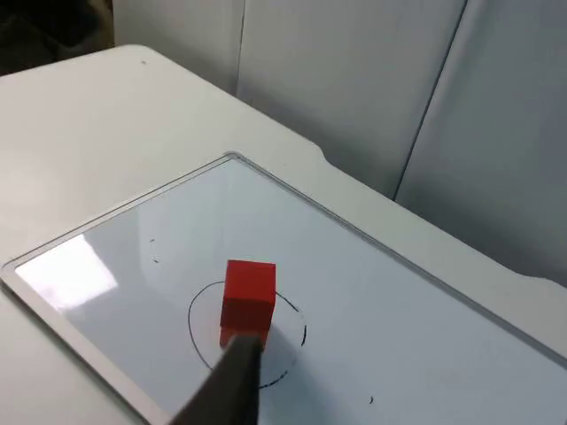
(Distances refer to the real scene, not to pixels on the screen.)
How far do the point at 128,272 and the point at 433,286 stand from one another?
387mm

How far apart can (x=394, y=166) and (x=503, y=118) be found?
0.648ft

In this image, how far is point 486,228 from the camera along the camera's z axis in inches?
32.75

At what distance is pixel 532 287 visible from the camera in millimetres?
747

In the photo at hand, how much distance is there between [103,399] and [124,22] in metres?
0.94

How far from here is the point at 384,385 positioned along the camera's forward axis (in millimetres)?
577

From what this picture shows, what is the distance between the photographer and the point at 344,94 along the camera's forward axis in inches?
35.33

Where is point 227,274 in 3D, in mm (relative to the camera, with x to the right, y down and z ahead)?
(-54, 46, 527)

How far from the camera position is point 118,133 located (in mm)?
860

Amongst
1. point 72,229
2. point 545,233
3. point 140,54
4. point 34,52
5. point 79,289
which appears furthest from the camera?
point 34,52

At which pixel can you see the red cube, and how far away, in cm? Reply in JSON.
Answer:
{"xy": [248, 288], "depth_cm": 51.4}

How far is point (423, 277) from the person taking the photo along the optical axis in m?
0.72

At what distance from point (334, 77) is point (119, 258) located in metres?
0.47

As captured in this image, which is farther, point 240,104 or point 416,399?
point 240,104

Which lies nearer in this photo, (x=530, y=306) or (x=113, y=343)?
(x=113, y=343)

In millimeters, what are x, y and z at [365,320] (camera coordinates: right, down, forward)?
(98, 110, 641)

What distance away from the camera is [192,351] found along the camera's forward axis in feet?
1.86

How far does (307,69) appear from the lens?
0.93 metres
